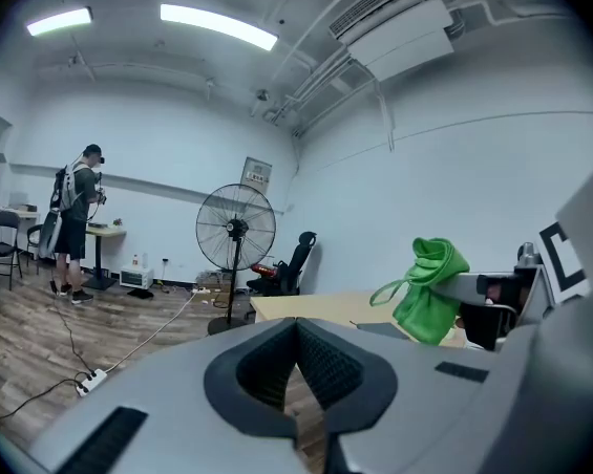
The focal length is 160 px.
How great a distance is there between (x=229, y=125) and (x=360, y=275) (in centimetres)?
277.9

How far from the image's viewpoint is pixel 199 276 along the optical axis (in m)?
2.011

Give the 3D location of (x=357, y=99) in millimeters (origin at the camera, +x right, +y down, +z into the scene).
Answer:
(842, -1897, 1695)

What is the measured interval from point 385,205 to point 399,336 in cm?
115.6

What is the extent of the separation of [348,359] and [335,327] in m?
0.025

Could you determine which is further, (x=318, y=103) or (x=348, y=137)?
(x=318, y=103)

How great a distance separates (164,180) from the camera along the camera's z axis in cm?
174.5

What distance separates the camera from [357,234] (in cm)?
151.7

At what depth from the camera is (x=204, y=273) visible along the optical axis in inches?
81.64

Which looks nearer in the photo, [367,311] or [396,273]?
[367,311]

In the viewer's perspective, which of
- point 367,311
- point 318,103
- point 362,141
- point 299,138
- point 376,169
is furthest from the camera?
point 299,138

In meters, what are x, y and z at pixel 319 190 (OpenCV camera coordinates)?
(0.318, -0.643, 2.119)

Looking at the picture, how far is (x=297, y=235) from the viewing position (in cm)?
238.4

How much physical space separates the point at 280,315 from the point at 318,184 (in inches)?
76.87

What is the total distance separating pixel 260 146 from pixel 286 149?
0.467 meters

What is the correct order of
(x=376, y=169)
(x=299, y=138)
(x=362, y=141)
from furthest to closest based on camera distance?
(x=299, y=138)
(x=362, y=141)
(x=376, y=169)

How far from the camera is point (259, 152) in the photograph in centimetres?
239.2

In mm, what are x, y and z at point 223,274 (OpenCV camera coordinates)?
(-1064, 542, 2137)

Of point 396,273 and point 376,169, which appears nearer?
point 396,273

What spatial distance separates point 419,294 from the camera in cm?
15.8

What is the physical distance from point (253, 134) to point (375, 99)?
6.128 feet

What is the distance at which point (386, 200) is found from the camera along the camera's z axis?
1292mm

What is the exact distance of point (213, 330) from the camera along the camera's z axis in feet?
4.070
